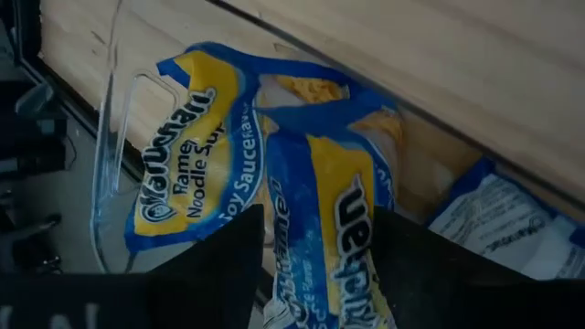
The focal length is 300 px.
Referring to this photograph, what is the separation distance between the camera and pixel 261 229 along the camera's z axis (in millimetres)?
94

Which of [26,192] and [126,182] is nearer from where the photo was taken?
[126,182]

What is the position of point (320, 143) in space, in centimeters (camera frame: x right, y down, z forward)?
(0.8, -0.7, 9.4)

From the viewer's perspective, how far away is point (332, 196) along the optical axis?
3.68 inches

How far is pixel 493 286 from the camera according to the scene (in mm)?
51

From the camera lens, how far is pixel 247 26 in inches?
8.12

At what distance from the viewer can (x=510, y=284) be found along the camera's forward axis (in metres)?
0.047

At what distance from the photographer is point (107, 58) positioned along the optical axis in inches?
12.08

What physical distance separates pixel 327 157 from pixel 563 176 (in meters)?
0.120

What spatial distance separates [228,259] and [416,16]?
0.151 metres

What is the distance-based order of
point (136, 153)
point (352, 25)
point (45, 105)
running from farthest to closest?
1. point (45, 105)
2. point (136, 153)
3. point (352, 25)

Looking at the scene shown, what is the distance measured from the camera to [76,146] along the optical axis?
2.288 meters

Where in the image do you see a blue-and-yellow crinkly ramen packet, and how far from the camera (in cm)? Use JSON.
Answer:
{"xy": [325, 228], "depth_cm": 9.4}

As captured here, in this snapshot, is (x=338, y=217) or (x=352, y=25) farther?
(x=352, y=25)

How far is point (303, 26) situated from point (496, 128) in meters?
0.123

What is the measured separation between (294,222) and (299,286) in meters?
0.024

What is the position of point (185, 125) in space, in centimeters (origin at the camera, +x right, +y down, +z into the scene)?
(-5.0, -1.9, 13.6)

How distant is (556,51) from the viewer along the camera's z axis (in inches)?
4.96
